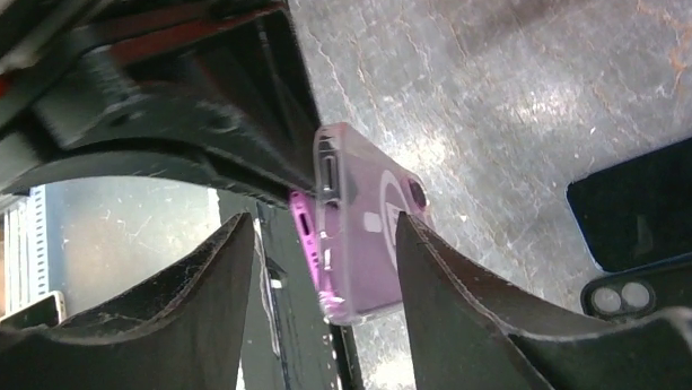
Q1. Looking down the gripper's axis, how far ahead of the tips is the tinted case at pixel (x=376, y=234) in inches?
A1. 0.8 inches

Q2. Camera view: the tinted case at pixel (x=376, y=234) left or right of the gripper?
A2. right

